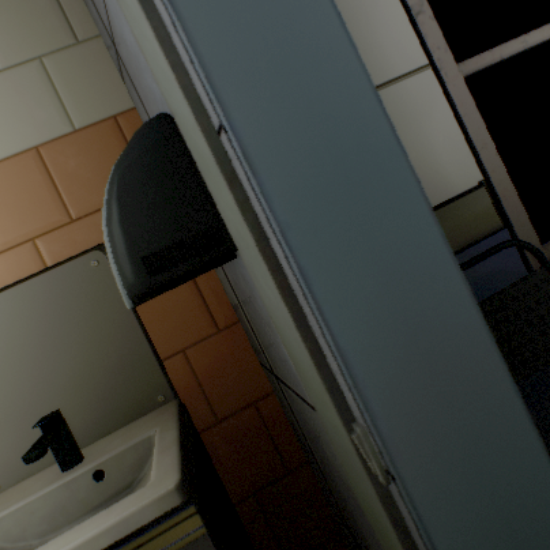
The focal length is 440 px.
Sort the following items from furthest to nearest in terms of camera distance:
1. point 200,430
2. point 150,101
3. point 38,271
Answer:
point 200,430, point 38,271, point 150,101

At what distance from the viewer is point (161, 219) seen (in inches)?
29.9

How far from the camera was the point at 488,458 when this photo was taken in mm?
586

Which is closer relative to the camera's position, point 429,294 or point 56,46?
point 429,294

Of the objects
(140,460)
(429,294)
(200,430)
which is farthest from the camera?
(200,430)

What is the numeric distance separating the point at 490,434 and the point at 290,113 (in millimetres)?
485

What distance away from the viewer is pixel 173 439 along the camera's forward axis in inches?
37.9

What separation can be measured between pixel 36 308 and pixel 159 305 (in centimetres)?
35

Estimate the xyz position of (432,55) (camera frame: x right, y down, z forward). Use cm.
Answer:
(55, -78, 155)

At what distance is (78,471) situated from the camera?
1052 millimetres

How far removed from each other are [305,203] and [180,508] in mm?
542

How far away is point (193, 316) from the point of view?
4.46ft

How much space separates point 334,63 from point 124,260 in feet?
1.52

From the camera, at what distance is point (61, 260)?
50.1 inches

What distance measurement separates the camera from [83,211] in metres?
1.29

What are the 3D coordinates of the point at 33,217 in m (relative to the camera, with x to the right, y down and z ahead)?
(-0.72, -0.17, 1.26)

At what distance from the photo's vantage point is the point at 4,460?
1210 mm

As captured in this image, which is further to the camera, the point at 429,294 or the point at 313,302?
the point at 429,294

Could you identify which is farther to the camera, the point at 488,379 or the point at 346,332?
the point at 488,379

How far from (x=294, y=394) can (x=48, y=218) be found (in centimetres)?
89

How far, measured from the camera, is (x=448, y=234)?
1510 millimetres

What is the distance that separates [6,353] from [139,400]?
1.33 ft

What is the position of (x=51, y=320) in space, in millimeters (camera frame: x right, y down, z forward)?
(-659, 132, 1248)
